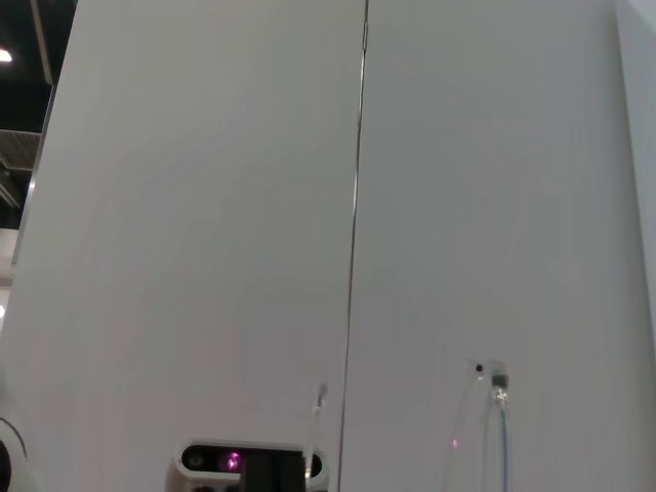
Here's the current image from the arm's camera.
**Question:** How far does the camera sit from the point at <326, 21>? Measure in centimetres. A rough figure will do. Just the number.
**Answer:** 83

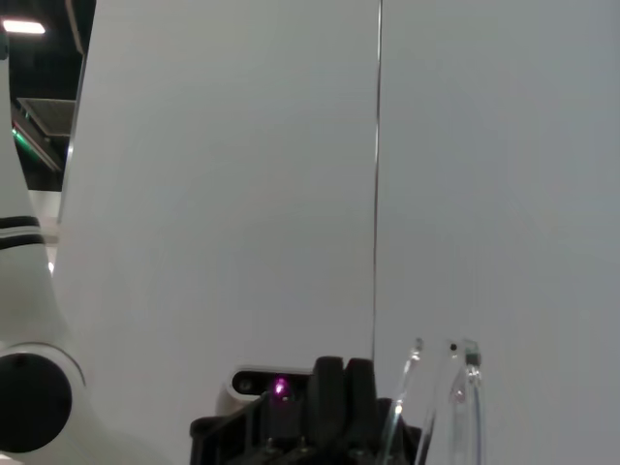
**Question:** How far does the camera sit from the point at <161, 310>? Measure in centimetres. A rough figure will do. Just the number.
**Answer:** 71

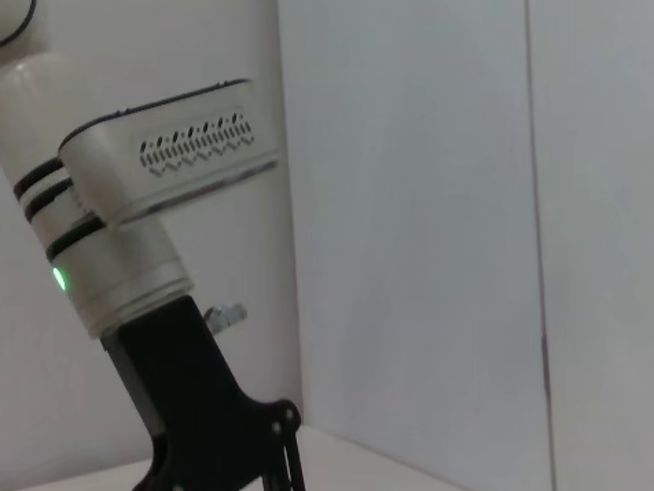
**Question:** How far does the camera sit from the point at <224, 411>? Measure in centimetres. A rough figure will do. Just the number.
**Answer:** 38

